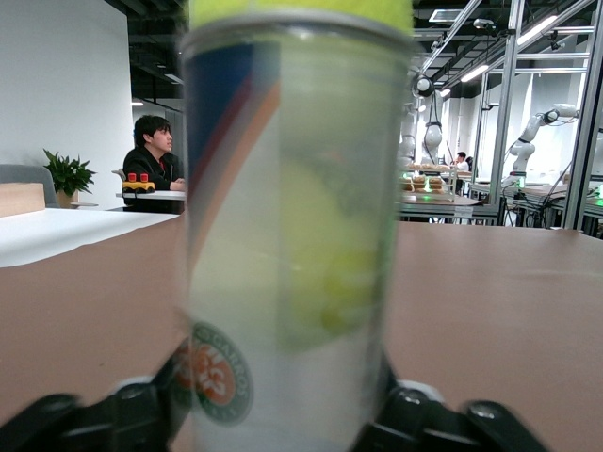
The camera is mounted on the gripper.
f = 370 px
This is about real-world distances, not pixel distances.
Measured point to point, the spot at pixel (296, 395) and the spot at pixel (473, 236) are 94 centimetres apart.
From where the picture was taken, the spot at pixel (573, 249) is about 82 centimetres away.
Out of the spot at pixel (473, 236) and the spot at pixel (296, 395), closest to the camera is the spot at pixel (296, 395).
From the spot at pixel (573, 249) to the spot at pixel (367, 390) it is 93 centimetres.
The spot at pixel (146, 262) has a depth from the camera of 64 centimetres.
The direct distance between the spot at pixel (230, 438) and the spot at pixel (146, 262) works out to 60 centimetres.
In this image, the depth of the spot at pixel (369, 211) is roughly 9 centimetres.
